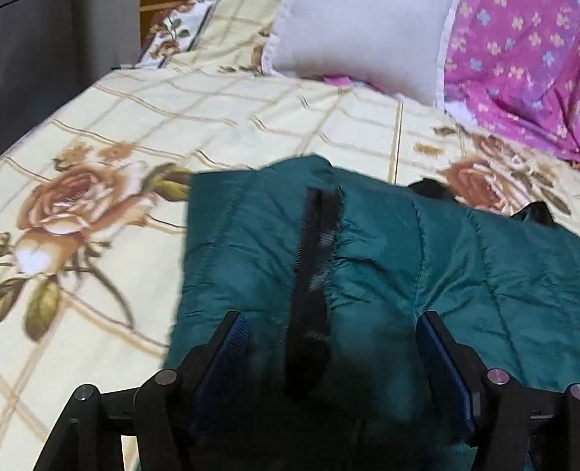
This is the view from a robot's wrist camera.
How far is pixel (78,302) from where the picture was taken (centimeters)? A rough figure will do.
19 cm.
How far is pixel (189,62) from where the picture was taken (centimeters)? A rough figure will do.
60 cm.
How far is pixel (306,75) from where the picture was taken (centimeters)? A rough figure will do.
58 cm.
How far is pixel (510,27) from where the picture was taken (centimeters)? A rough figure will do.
52 cm.
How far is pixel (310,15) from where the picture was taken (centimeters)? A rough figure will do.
50 cm.
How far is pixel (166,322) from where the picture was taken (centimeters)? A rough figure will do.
18 cm.
